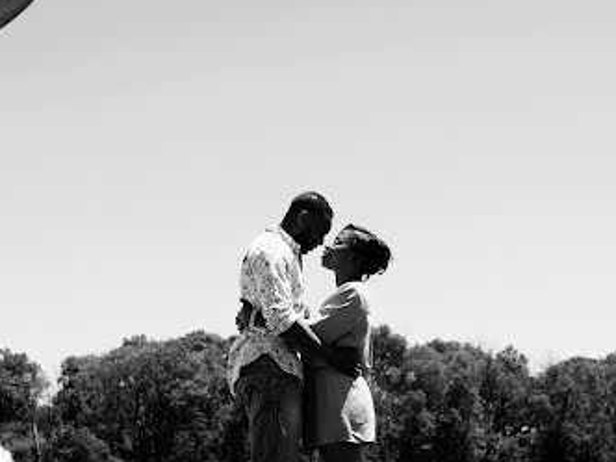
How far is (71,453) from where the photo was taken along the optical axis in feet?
253

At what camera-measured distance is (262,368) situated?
649 centimetres

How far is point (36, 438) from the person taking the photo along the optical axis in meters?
77.6

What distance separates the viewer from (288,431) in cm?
647

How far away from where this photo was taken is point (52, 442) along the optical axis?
77995mm

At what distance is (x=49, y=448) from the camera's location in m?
78.0

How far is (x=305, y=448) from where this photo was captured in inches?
262

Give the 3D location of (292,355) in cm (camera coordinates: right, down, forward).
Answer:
(-10, 81, 654)

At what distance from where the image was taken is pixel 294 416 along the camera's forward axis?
6.51 m

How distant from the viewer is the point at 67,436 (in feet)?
254

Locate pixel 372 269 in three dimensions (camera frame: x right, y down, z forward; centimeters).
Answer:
(45, 27, 703)
